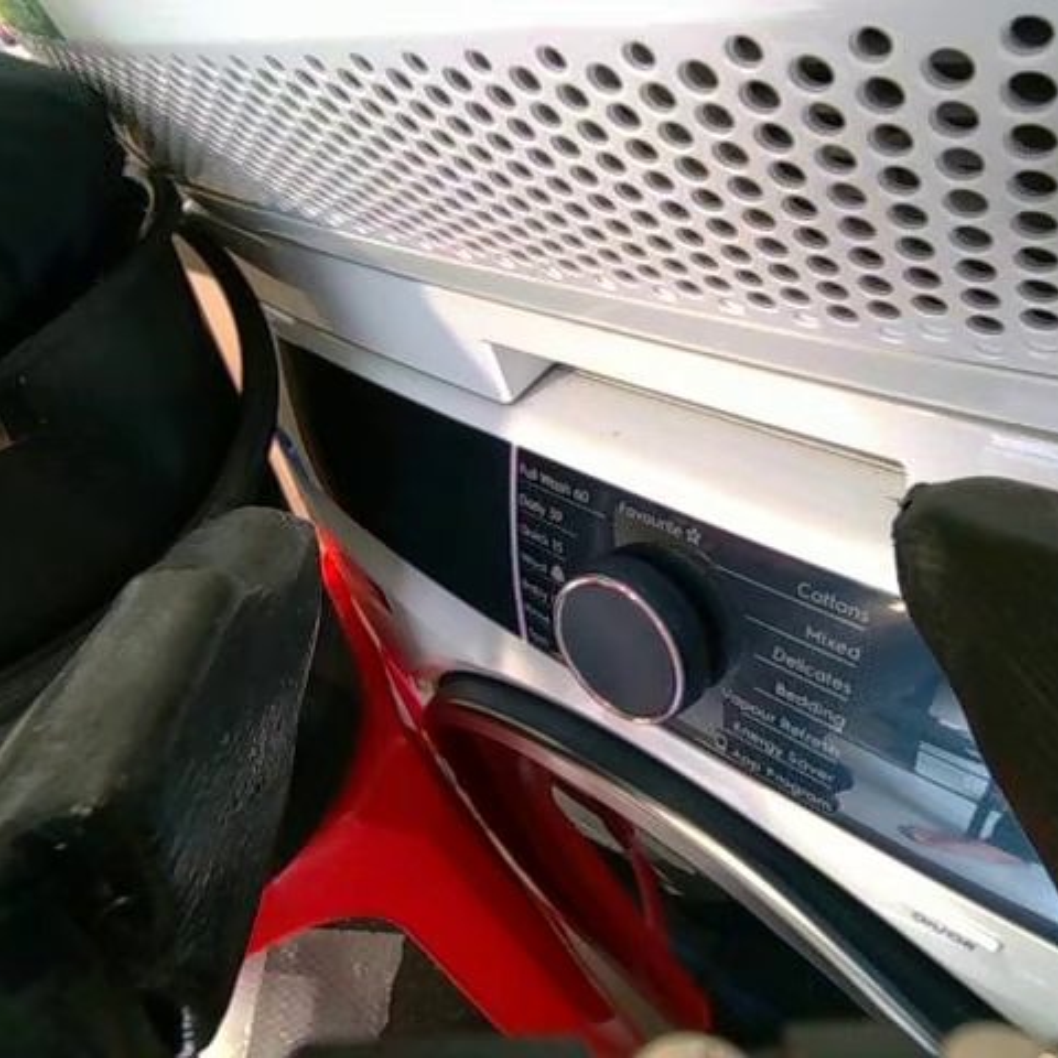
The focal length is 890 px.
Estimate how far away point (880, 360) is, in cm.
15.2
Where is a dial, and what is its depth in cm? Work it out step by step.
Pixel: (631, 642)
Endpoints: (592, 564), (692, 701)
Apparent size = √((692 − 592)² + (701 − 564)²) = 170 px
Physical size ≈ 4.7 cm
Distance from the camera = focal length × physical size ÷ apparent size = 890 × 4.7 ÷ 170 = 24.6 cm
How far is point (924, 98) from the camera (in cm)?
9.9
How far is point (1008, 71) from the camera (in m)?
0.091
